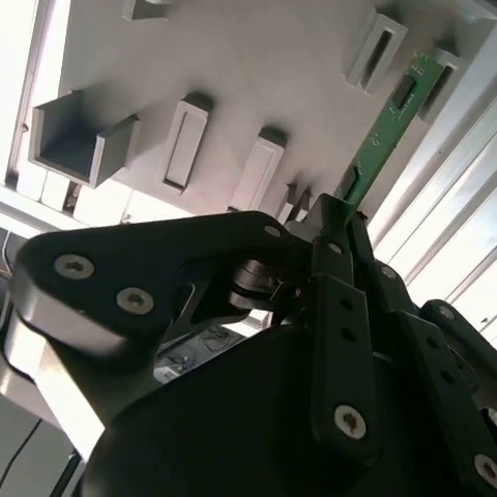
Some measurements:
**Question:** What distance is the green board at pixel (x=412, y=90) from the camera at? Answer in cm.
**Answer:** I'd say 15.0 cm.

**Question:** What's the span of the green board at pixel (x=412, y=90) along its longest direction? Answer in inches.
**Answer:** Maybe 2.3 in.

